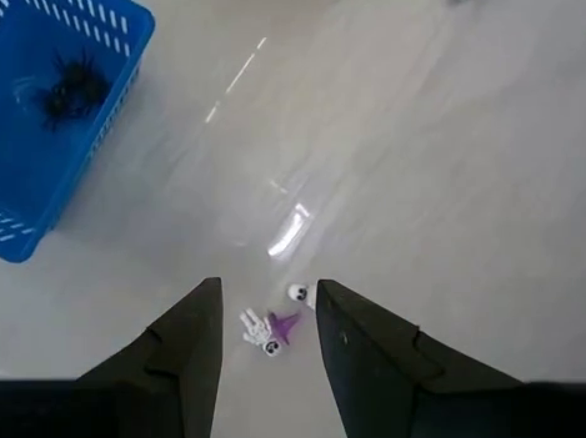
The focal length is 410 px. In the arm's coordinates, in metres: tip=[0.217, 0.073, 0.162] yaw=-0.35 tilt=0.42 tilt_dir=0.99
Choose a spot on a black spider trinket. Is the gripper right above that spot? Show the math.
Black spider trinket: pixel (65, 89)
Spot straight below the gripper: (225, 269)
Offset right in the picture: about -0.105 m
Offset up in the picture: about 0.117 m
Picture right, in the arm's axes = (cos(yaw), sin(yaw)) = (cos(-0.35), sin(-0.35)) = (0.939, -0.343)
Picture up, in the arm's axes = (-sin(yaw), cos(yaw)) = (0.343, 0.939)
Move = offset right * picture right + offset up * picture up = -0.105 * (0.939, -0.343) + 0.117 * (0.343, 0.939) = (-0.058, 0.146) m
Target = tip + move = (0.217, 0.073) + (-0.058, 0.146) = (0.159, 0.219) m
Distance to move = sqrt((-0.058)^2 + 0.146^2) = 0.157 m
Lined up (within 0.02 m)? 0.157 >= 0.02, so no
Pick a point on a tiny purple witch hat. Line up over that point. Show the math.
Tiny purple witch hat: pixel (283, 325)
Spot straight below the gripper: (225, 269)
Offset right in the picture: about 0.039 m
Offset up in the picture: about -0.038 m
Picture right, in the arm's axes = (cos(yaw), sin(yaw)) = (cos(-0.35), sin(-0.35)) = (0.939, -0.343)
Picture up, in the arm's axes = (-sin(yaw), cos(yaw)) = (0.343, 0.939)
Move = offset right * picture right + offset up * picture up = 0.039 * (0.939, -0.343) + (-0.038) * (0.343, 0.939) = (0.024, -0.049) m
Target = tip + move = (0.217, 0.073) + (0.024, -0.049) = (0.241, 0.024) m
Distance to move = sqrt(0.024^2 + (-0.049)^2) = 0.055 m
Lined up to begin with (within 0.02 m)? 0.055 >= 0.02, so no
